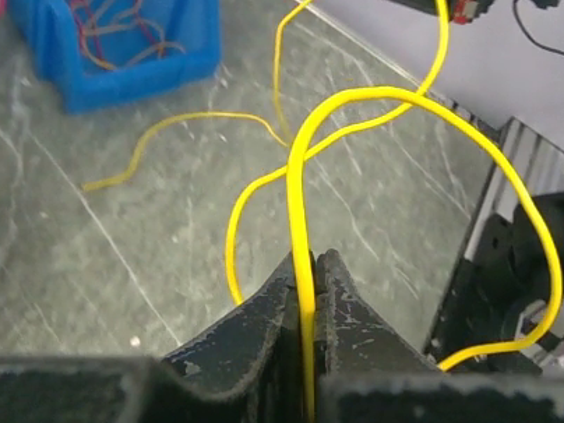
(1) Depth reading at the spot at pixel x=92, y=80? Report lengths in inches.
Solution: 20.8
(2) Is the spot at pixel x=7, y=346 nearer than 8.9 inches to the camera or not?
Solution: nope
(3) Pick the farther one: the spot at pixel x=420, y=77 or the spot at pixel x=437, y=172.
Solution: spot at pixel x=420, y=77
